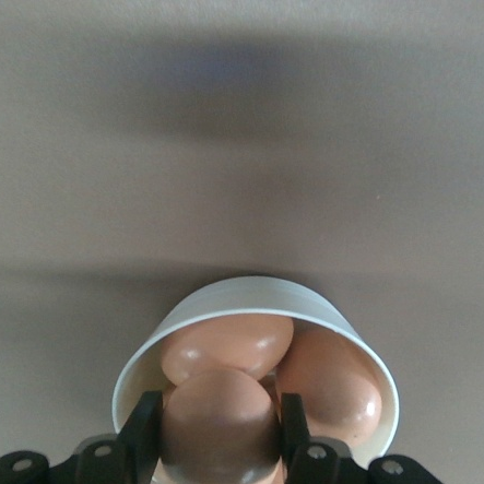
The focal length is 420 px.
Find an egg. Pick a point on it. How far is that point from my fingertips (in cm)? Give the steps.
Where the fingertips would meet: at (223, 417), depth ~ 16.4 cm
Egg: at (326, 368), depth ~ 17.1 cm
Ahead = object depth - fingertip depth = 17.1 - 16.4 = 0.7 cm
Right of the fingertips ~ 4.1 cm
Down from the fingertips ~ -1.7 cm
Total distance = sqrt(ahead**2 + right**2 + down**2) = sqrt(0.7**2 + 4.1**2 + (-1.7)**2) = 4.5 cm
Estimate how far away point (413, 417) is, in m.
0.237
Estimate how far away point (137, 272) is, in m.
0.192
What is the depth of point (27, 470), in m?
0.106
